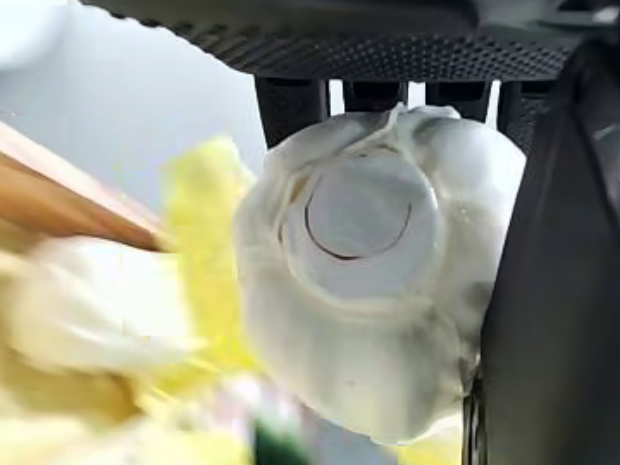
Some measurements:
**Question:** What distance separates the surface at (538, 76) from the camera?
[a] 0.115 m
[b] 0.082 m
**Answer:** [b] 0.082 m

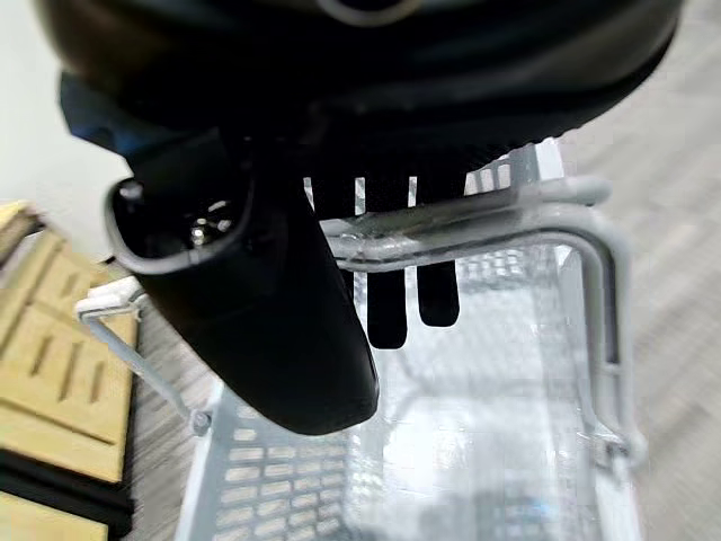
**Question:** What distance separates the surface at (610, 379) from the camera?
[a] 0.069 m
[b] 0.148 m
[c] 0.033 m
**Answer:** [b] 0.148 m

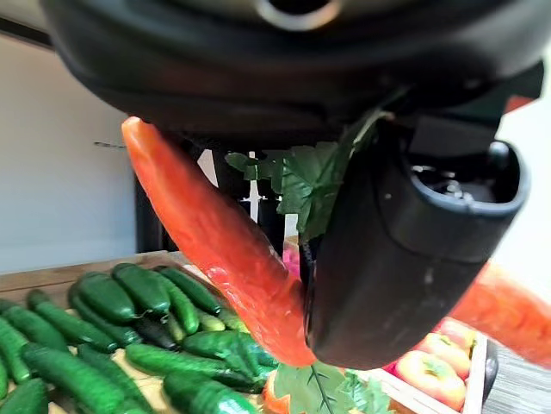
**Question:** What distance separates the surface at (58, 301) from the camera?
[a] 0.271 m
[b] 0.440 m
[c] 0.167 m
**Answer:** [b] 0.440 m

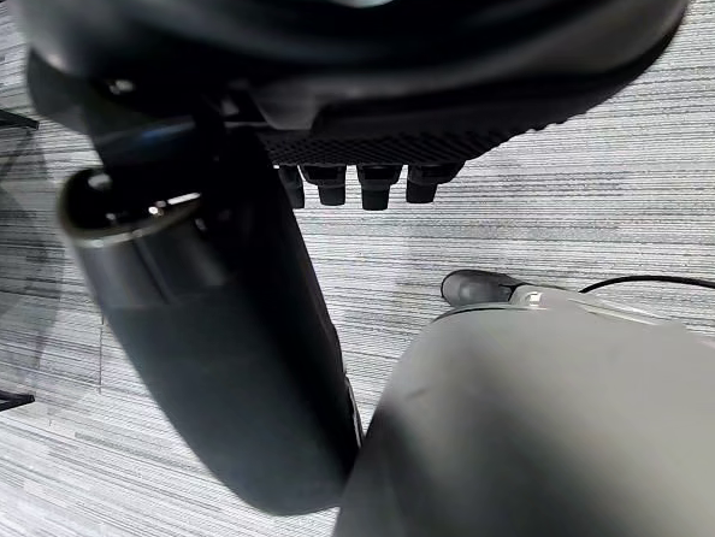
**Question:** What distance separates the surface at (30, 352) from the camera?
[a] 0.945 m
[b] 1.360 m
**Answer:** [a] 0.945 m

